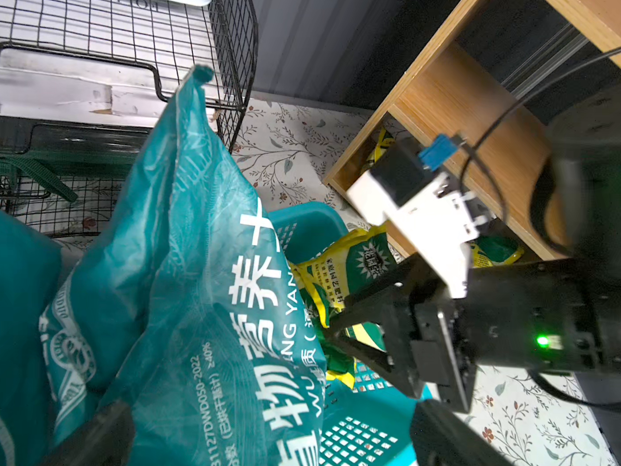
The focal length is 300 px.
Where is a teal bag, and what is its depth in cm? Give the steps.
Position in the image: (178, 328)
Opposite edges: (41, 320), (295, 283)
Size in pixels = sqrt((295 - 41)^2 + (320 - 283)^2) = 257 px
Actual size: about 12.5 cm
Depth = focal length * actual size / size in pixels = 300 * 12.5 / 257 = 14.6 cm
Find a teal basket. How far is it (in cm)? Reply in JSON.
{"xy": [367, 448], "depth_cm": 29.7}
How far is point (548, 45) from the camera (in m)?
0.596
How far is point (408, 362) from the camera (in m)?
0.179
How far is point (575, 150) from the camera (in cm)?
11.1
